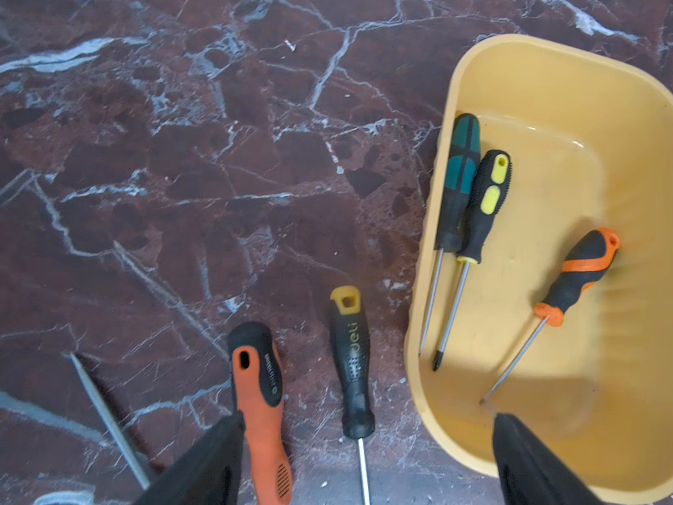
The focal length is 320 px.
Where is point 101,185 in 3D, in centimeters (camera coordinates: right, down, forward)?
(-16.6, -4.5, 24.4)

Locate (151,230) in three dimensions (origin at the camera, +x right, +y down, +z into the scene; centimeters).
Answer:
(-12.8, -1.4, 23.7)

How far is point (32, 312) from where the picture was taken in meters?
0.23

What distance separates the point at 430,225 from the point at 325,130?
5.09 inches

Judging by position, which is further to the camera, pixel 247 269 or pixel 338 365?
pixel 247 269

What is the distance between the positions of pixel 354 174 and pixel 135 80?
0.18 m

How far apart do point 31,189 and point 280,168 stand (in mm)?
171

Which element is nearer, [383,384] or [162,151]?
[383,384]

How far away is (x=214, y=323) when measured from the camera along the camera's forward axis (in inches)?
8.82

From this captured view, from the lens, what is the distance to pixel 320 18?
0.909 ft

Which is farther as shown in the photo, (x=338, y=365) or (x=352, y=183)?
(x=352, y=183)

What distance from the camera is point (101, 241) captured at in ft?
0.77

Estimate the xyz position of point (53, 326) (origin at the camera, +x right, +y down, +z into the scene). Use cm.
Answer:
(-18.1, 4.4, 22.4)

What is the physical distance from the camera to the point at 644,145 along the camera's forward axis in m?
0.21

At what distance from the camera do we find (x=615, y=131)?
222 mm

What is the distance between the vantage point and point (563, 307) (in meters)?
0.21

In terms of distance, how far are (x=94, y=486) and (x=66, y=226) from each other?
0.16 meters

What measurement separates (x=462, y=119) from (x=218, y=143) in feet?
0.60

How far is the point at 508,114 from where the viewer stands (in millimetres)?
246

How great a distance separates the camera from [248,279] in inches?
9.06

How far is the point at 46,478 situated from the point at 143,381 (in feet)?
0.22
